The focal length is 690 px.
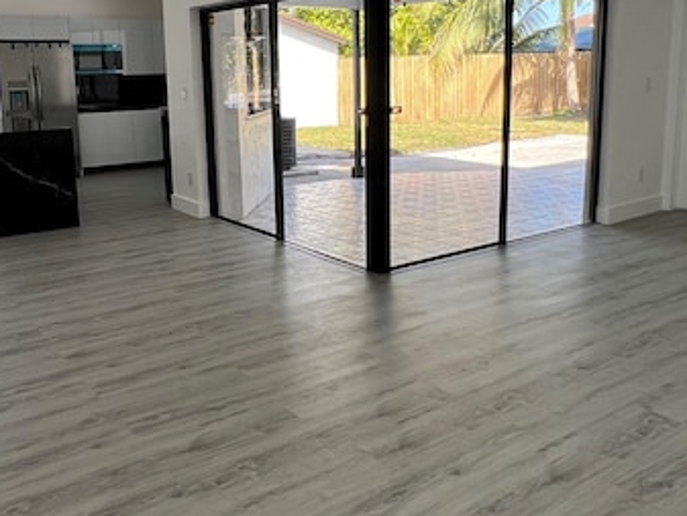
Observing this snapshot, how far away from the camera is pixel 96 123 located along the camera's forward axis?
990 centimetres

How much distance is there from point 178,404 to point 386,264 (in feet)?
7.19

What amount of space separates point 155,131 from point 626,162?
273 inches

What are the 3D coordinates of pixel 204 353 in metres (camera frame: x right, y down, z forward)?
(-0.72, 0.48, 3.59)

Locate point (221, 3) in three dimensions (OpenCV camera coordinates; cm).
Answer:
(-109, -226, 588)

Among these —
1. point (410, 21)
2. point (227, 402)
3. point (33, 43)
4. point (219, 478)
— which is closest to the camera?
point (219, 478)

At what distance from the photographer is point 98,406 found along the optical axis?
305 cm

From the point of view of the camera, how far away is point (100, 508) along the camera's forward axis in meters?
2.38

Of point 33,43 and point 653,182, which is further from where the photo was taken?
point 33,43

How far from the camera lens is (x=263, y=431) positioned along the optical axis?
286 cm

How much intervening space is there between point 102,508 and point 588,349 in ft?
7.90

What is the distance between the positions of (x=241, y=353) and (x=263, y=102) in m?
3.21

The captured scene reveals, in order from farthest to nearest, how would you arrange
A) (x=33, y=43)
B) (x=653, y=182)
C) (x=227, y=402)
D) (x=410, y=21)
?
(x=33, y=43)
(x=653, y=182)
(x=410, y=21)
(x=227, y=402)

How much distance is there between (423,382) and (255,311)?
4.36 feet

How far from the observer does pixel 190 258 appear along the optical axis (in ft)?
17.7

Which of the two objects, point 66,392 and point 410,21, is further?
point 410,21

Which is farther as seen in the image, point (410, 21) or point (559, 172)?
point (559, 172)

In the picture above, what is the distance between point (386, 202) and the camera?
188 inches

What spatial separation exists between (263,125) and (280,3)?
55.4 inches

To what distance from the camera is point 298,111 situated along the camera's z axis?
23.1ft

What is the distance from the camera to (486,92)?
17.9ft

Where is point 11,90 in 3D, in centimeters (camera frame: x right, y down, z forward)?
(-465, -234, 930)

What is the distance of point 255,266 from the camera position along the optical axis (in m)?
5.16
